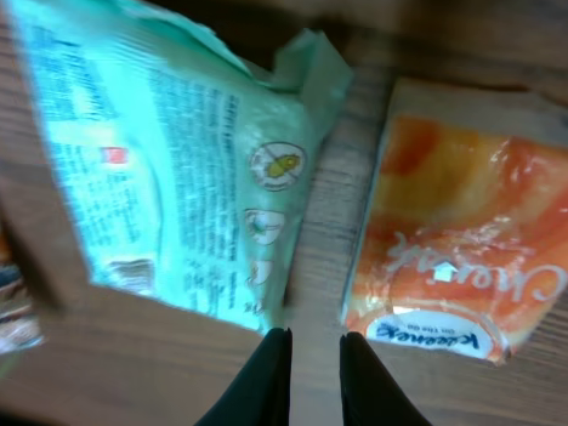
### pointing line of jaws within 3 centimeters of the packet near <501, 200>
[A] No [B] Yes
A

